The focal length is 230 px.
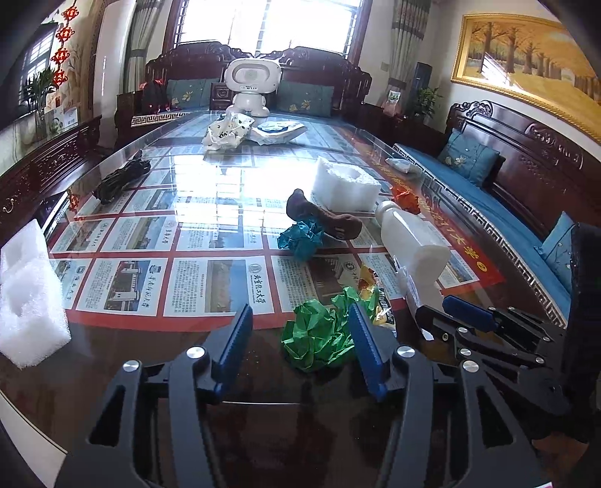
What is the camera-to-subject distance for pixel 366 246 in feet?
0.951

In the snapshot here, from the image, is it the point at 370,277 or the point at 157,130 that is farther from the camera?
the point at 157,130

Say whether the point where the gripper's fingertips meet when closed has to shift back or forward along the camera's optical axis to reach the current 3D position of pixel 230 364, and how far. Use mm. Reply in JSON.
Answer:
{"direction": "back", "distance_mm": 50}

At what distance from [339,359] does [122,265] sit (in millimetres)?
226

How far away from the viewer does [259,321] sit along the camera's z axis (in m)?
0.182

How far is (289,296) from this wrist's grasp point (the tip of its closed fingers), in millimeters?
79

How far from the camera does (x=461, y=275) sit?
0.281 meters

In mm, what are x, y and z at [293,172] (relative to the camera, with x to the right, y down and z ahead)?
(-15, -153, 434)

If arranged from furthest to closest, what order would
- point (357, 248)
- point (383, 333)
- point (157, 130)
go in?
point (157, 130), point (357, 248), point (383, 333)

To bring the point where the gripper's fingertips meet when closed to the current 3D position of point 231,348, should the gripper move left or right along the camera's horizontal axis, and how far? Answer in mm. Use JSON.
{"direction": "left", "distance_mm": 28}

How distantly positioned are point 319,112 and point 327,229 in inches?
78.39

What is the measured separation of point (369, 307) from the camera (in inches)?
6.56

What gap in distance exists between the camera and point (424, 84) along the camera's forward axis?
1.539 m

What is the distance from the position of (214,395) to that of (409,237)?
0.749ft

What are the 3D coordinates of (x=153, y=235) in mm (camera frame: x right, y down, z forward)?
(-174, -17, 231)

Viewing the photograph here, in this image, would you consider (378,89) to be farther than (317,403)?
Yes

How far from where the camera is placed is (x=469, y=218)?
18.37 inches

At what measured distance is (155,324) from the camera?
15.6 cm

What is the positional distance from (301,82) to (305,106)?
0.294m

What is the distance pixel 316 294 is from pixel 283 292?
31mm

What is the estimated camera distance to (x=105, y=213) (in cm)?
24.3

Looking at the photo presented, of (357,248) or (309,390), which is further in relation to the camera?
(357,248)

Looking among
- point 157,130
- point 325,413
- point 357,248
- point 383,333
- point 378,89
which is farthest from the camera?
point 378,89

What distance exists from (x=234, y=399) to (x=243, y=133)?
528 millimetres

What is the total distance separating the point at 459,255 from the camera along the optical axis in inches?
12.69

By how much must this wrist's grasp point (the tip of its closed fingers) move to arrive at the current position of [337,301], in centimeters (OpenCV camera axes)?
(2.8, 0.5, 4.5)

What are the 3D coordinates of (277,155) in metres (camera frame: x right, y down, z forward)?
(-0.055, -0.219, 0.500)
